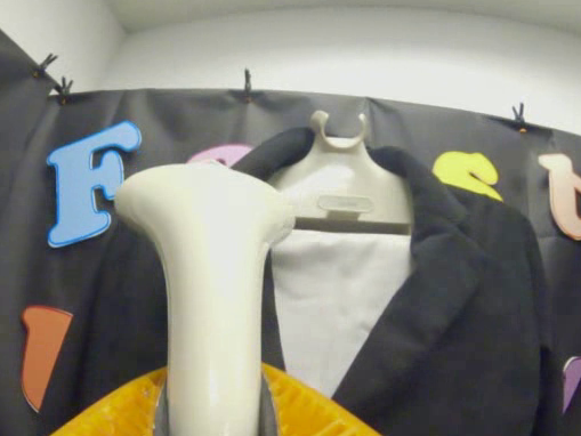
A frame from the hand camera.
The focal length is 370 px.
Operator: I'd like the distance from the camera to the cream-white garment steamer seen at (210, 317). Use centimeters. Number only.
Robot: 12.0
Operator: Give the depth of pixel (442, 46) relative to the camera. Use centimeters. Number only.
Robot: 142.1
Operator: Tell me how far into the scene the black jacket seen at (451, 340) sits, measured from the camera. Use centimeters. Number only.
Robot: 22.2
Operator: In terms of distance to the camera, which is greater: pixel (323, 420) or pixel (296, 256)?
Robot: pixel (296, 256)
Operator: Tell me the distance from the camera to pixel (255, 282). Use centimeters. Number only.
Robot: 14.0
Operator: What depth would a depth sensor at the camera report for pixel (154, 83) in centimeters? Number only.
Robot: 150.2
Operator: Which has more distance from the camera: pixel (99, 344) or pixel (301, 38)?
Robot: pixel (301, 38)
